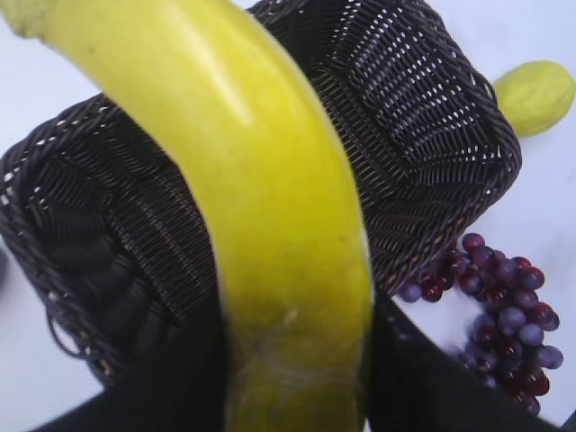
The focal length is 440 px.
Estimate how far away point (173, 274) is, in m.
0.338
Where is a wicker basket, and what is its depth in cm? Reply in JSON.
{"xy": [441, 162], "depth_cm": 35.0}
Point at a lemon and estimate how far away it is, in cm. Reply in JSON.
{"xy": [535, 95], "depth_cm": 36.4}
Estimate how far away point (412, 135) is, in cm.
36.6
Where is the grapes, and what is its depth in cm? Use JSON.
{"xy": [504, 315], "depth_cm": 36.1}
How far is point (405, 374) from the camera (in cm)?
8.0
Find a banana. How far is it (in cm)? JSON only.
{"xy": [271, 207], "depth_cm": 8.4}
